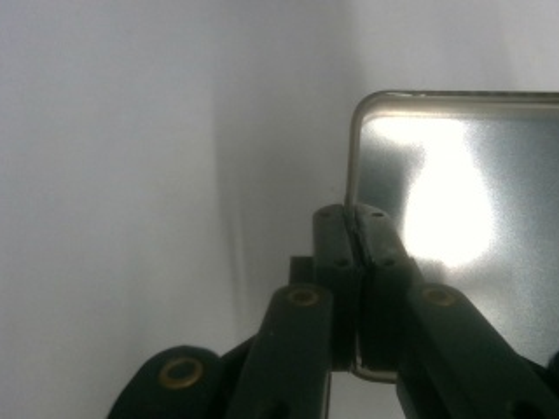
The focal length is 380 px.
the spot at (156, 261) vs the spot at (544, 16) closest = The spot at (156, 261)
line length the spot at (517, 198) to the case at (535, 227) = 1.4cm
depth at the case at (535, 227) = 11.6cm
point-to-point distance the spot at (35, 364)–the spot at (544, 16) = 38.7cm
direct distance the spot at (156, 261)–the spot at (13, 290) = 3.9cm
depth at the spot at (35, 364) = 11.4cm
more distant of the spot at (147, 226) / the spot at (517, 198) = The spot at (147, 226)
